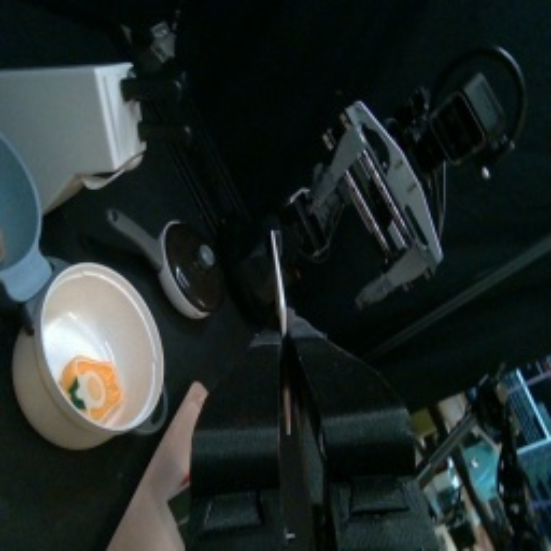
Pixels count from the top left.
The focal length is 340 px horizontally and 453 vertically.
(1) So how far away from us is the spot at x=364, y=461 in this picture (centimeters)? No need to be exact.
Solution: It's roughly 7 cm from the lens.
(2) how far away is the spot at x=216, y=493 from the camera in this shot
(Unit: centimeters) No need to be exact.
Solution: About 7 cm from the camera.
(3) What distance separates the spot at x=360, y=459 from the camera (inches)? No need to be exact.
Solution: The spot at x=360, y=459 sits about 3 in away.
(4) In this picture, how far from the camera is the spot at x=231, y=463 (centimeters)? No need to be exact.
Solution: Maybe 7 cm.
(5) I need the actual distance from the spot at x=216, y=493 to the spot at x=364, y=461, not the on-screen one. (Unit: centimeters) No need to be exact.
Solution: Best guess: 3 cm.
